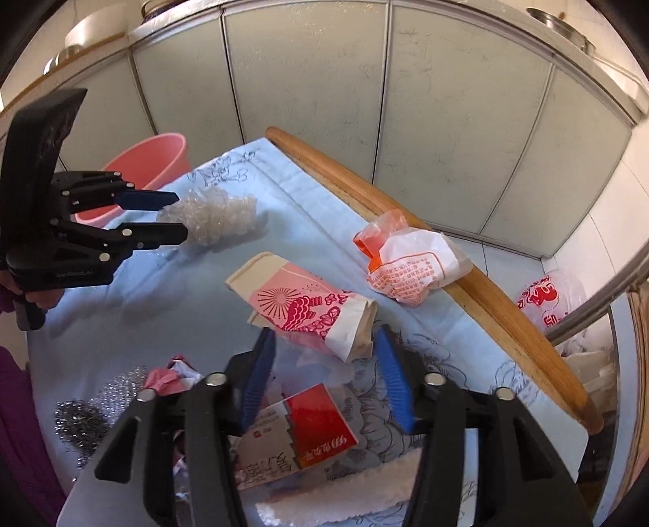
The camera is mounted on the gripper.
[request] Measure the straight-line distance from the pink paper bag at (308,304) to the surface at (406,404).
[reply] 3.1 inches
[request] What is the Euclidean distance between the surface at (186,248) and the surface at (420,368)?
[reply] 8.2 inches
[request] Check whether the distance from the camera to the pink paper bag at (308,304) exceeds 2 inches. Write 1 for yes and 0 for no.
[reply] 1
